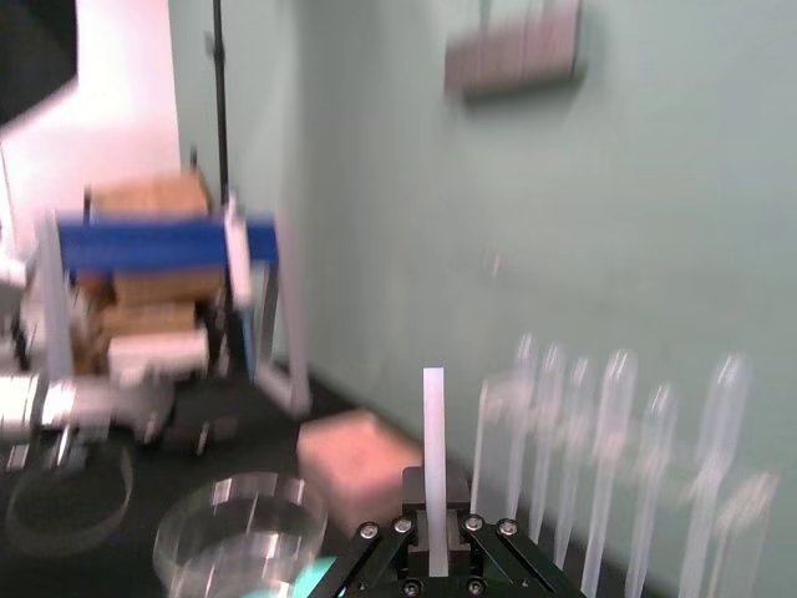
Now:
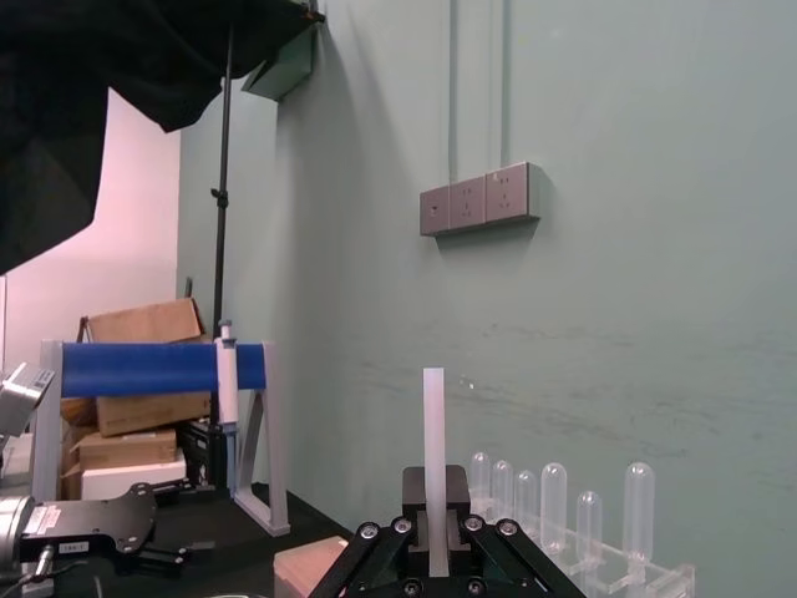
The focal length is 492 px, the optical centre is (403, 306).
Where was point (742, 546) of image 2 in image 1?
[773, 431]
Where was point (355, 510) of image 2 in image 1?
[376, 382]
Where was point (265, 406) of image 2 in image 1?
[280, 285]
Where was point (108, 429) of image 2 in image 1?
[129, 299]
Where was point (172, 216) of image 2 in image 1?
[167, 76]
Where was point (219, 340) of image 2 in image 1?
[227, 220]
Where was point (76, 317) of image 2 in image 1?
[79, 192]
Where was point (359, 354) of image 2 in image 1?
[376, 229]
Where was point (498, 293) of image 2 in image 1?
[532, 162]
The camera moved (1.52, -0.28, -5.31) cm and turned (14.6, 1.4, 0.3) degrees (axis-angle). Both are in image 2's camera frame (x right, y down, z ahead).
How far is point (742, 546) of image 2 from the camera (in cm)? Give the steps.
In image 1: (773, 431)
Lens distortion: small
Without the rotation = (773, 431) rotated by (-14.6, -1.4, -0.3) degrees = (793, 571)
Parallax in x = 793 - 742 = 51 px
Pixels from centre = 793 - 403 = 390 px
Depth = (focal length * move right - pixels from centre * move ahead) / parallax = (492 * 1.52 - 390 * (-5.31)) / 51 = (747.84 - (-2070.9)) / 51 = 2818.74 / 51 = 55.3 cm
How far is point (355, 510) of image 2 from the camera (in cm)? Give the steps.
In image 1: (376, 382)
Lens distortion: small
Without the rotation = (376, 382) rotated by (-14.6, -1.4, -0.3) degrees = (362, 519)
Parallax in y = 519 - 510 = 9 px, too small to triangulate
Depth by eye ≈ 119.3 cm
